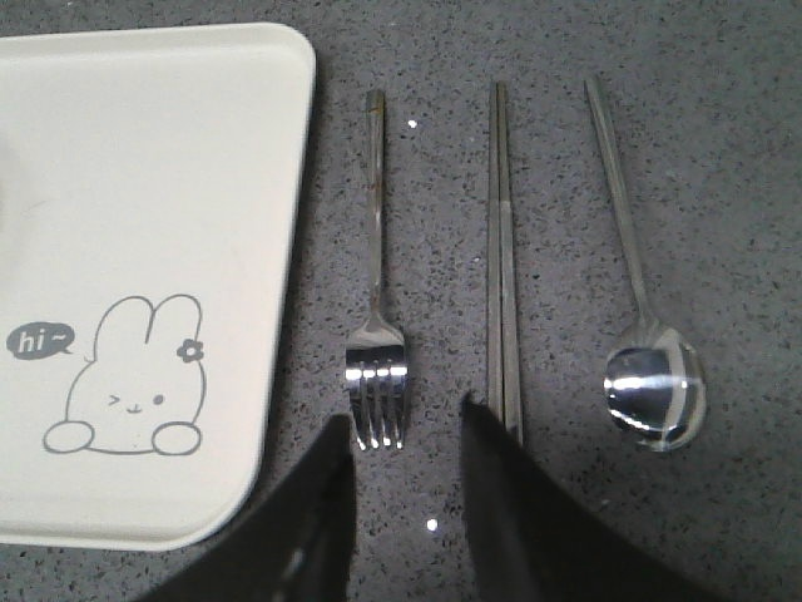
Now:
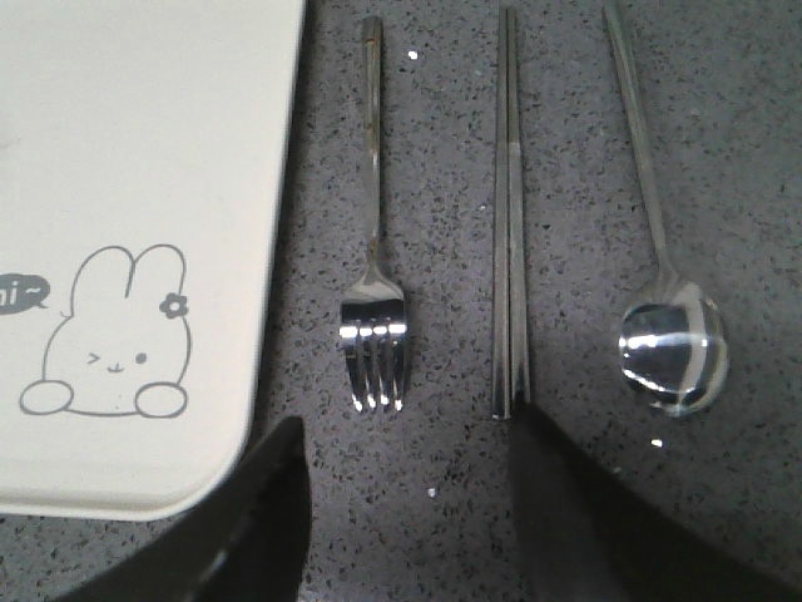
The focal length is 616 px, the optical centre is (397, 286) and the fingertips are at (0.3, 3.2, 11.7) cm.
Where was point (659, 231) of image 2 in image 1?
[639, 280]
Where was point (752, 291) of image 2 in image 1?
[727, 335]
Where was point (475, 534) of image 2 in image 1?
[471, 564]
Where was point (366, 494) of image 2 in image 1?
[369, 527]
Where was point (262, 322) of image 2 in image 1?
[272, 365]
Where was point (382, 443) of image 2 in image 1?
[384, 478]
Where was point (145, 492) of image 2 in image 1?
[161, 524]
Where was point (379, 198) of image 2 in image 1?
[381, 251]
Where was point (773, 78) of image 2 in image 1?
[741, 143]
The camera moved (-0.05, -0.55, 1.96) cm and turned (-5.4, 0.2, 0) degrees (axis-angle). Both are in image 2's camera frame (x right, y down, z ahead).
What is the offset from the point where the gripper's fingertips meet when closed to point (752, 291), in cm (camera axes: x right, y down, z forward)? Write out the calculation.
In image 1: (727, 335)
Lens distortion: small
With the camera's turn undone = (727, 335) rotated by (5.4, -0.2, 0) degrees = (723, 277)
Parallax in x = 723 - 752 = -29 px
Pixels from centre = 723 - 397 = 326 px
Depth = (focal length × move right - pixels from centre × move ahead) / parallax = (616 × (-0.05) - 326 × 1.96) / (-29) = (-30.8 - 638.96) / (-29) = -669.76 / (-29) = 23.1 cm
Right of the camera = (x - centre x) × depth / focal length = (752 - 397) × 23.1 / 616 = 13.3 cm
Down from the camera = (y - centre y) × depth / focal length = (291 - 286) × 23.1 / 616 = 0.2 cm
From the fingertips = (right, down, depth) - fingertips = (13.3, 0.2, 23.1) - (0.3, 3.2, 11.7) = (13.0, -3.0, 11.4) cm
Between the fingers? no
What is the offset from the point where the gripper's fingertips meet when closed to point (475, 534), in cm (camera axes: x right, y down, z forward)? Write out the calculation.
In image 1: (471, 564)
Lens distortion: small
With the camera's turn undone = (471, 564) rotated by (5.4, -0.2, 0) degrees = (466, 497)
Parallax in y = 497 - 534 = -37 px
Pixels from centre = 497 - 286 = 211 px
Depth = (focal length × move down - pixels from centre × move ahead) / parallax = (616 × (-0.55) - 211 × 1.96) / (-37) = (-338.8 - 413.56) / (-37) = -752.36 / (-37) = 20.3 cm
Right of the camera = (x - centre x) × depth / focal length = (475 - 397) × 20.3 / 616 = 2.6 cm
Down from the camera = (y - centre y) × depth / focal length = (534 - 286) × 20.3 / 616 = 8.2 cm
From the fingertips = (right, down, depth) - fingertips = (2.6, 8.2, 20.3) - (0.3, 3.2, 11.7) = (2.3, 5.0, 8.6) cm
Between the fingers? no
